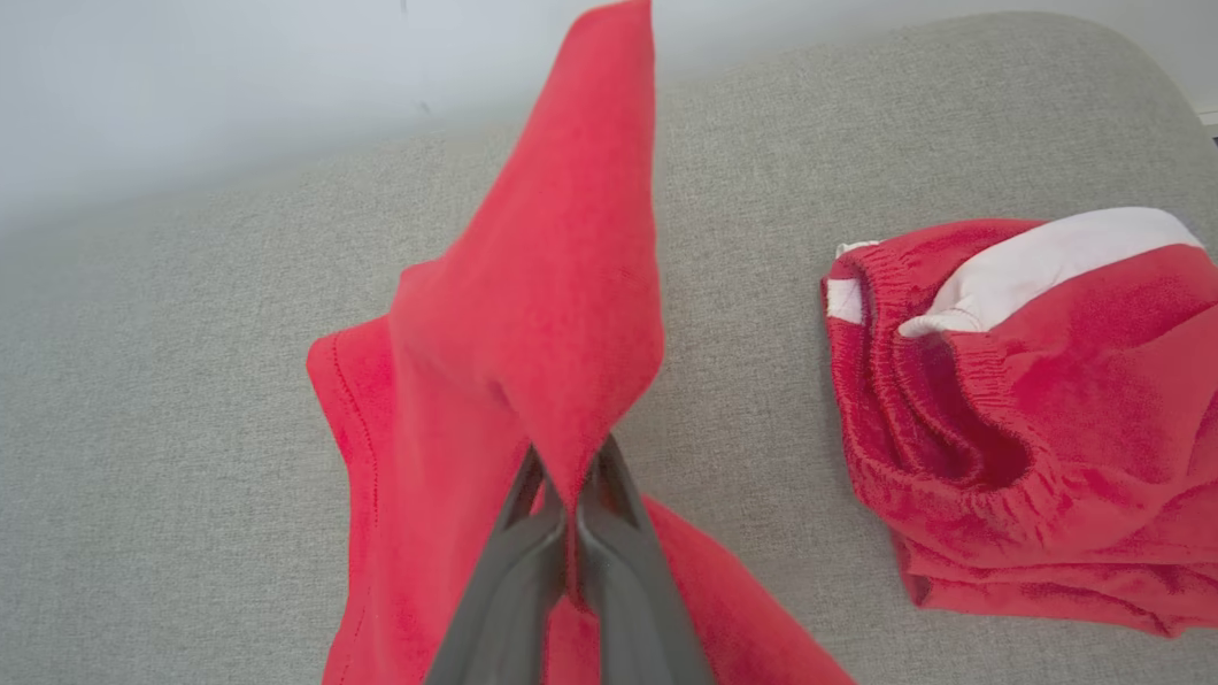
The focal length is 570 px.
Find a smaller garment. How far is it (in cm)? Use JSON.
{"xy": [1095, 420], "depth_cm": 16.5}
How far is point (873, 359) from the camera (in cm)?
20.9
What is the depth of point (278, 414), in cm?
27.5
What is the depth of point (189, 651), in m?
0.246
